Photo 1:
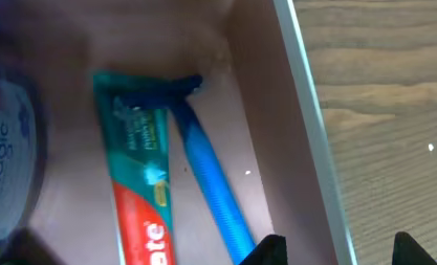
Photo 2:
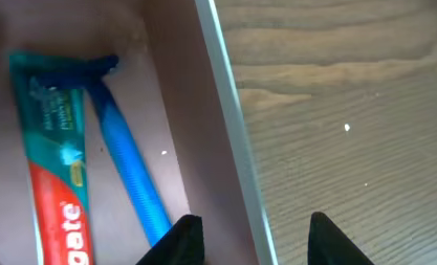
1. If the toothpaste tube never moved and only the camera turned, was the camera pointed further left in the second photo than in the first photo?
no
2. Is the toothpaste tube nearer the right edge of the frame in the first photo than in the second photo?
yes
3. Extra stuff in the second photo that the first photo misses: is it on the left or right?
right
